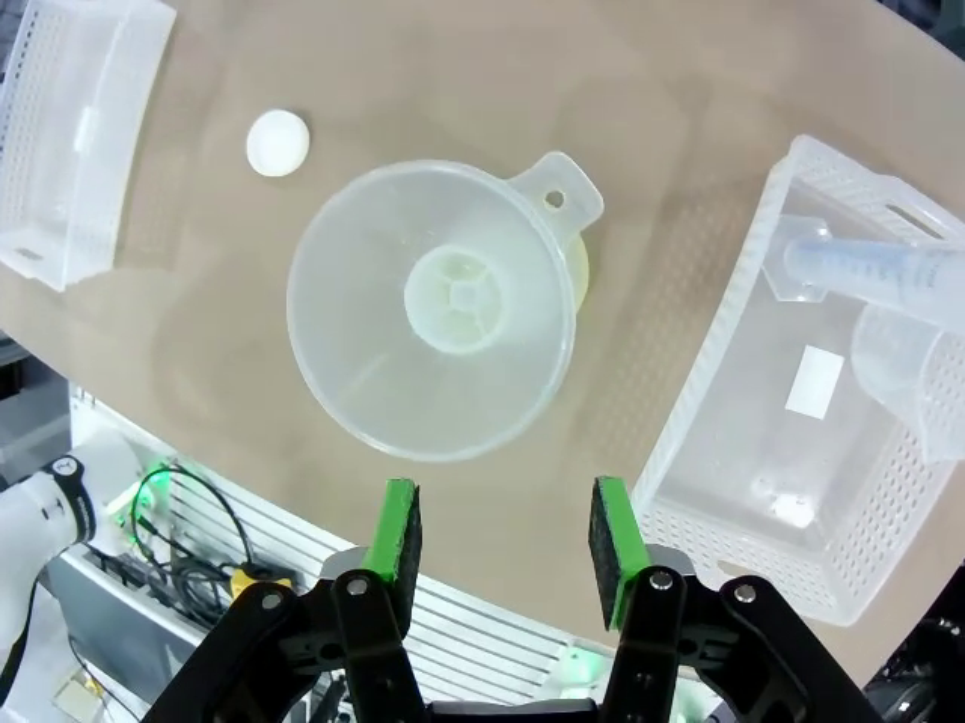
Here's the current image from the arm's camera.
**Question:** Looking at the funnel, how wide is it in inches?
**Answer:** 3.8 inches

**Question:** Along the viewing direction, how far away is the funnel in inches?
**Answer:** 9.0 inches

